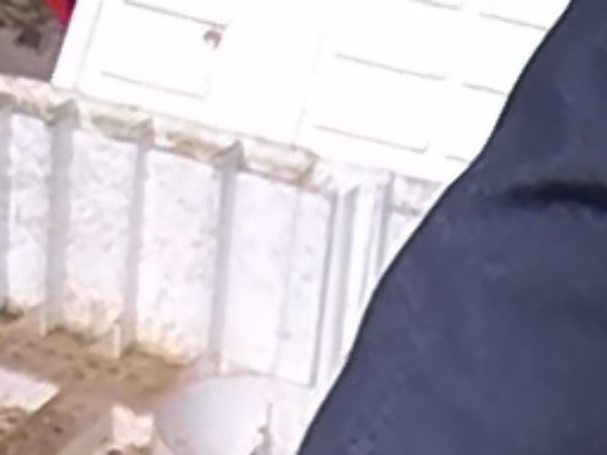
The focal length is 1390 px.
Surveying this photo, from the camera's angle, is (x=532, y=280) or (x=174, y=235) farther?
(x=174, y=235)

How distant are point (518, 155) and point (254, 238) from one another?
419 mm

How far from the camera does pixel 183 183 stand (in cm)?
76.7

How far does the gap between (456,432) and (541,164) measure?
0.070m

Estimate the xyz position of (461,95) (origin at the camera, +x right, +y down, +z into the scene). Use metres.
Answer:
(0.101, -0.085, 0.888)

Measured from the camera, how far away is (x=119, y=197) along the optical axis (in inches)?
30.90

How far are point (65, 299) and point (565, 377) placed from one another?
0.525 meters

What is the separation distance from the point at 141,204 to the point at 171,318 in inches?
2.67

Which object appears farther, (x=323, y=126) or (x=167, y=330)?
(x=323, y=126)

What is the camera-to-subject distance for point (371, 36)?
89.7cm

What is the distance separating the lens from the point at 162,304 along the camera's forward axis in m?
0.795

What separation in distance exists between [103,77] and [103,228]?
0.439 feet

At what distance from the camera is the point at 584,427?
0.322 m

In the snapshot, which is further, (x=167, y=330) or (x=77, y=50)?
(x=77, y=50)

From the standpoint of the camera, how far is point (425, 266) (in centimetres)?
35.4

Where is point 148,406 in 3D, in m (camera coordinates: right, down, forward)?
(-0.079, 0.091, 0.725)

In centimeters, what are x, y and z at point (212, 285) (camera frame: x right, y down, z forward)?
(-4.9, 3.1, 76.6)

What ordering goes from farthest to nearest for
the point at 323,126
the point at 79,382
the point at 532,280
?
the point at 323,126, the point at 79,382, the point at 532,280

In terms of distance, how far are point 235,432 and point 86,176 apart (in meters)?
0.166

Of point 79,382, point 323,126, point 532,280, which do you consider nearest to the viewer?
point 532,280

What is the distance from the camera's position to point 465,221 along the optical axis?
0.351 meters

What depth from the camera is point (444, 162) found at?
34.58 inches

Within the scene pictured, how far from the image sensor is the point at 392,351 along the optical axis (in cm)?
34.8
